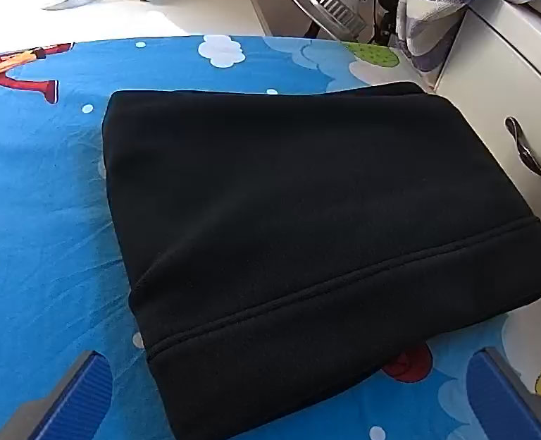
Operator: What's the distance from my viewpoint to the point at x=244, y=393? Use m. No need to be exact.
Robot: 0.22 m.
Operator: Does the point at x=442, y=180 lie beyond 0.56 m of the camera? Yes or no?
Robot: No.
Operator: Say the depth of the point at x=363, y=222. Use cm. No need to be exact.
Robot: 28 cm.
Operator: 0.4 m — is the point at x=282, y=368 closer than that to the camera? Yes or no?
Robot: Yes.
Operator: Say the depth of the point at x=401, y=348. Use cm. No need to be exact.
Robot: 24 cm.
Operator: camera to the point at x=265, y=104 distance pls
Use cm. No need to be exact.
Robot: 36 cm.
